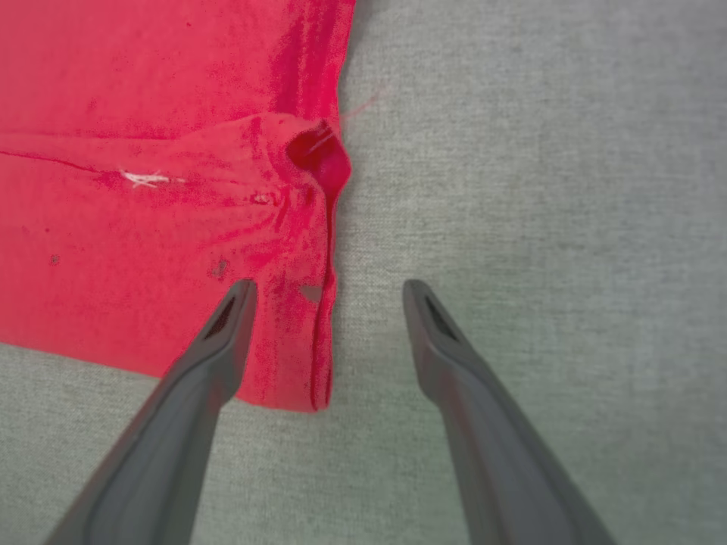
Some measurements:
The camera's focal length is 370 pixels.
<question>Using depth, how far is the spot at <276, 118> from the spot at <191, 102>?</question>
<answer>Measured point to point, the spot at <276, 118> and the spot at <191, 102> are 39 mm apart.</answer>
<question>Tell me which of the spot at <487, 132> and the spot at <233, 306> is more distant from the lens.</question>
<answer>Seen from the camera, of the spot at <487, 132> and the spot at <233, 306> the further one is the spot at <487, 132>.</answer>
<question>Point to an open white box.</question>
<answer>I'd need a view that shows the open white box, and this one doesn't.</answer>
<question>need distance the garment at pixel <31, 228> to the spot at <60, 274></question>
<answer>The estimated distance from the spot at <60, 274> to the garment at pixel <31, 228> is 25 mm.</answer>
